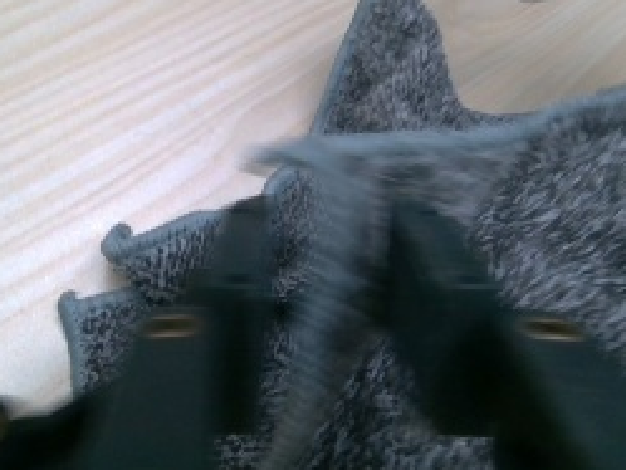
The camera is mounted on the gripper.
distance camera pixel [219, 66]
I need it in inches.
About 8.9 in.
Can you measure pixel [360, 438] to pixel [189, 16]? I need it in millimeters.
About 195 mm.
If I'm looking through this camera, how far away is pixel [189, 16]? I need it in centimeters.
About 23.9 cm.
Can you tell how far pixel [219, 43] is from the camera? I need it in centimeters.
About 23.4 cm.
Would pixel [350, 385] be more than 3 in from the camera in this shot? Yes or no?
Yes.
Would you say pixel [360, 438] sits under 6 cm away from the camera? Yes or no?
No.
